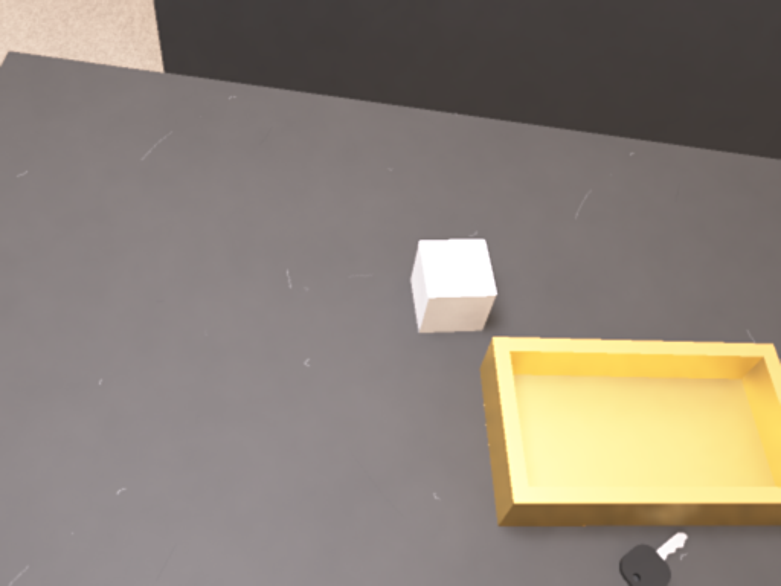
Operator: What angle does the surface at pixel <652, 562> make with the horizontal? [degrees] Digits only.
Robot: 0
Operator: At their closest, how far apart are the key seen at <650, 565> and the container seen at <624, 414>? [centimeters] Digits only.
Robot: 0.5
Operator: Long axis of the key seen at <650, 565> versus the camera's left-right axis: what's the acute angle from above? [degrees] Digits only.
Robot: 36
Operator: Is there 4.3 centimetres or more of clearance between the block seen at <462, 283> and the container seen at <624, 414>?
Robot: no
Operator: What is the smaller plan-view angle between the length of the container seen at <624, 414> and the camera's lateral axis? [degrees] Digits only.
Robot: 2
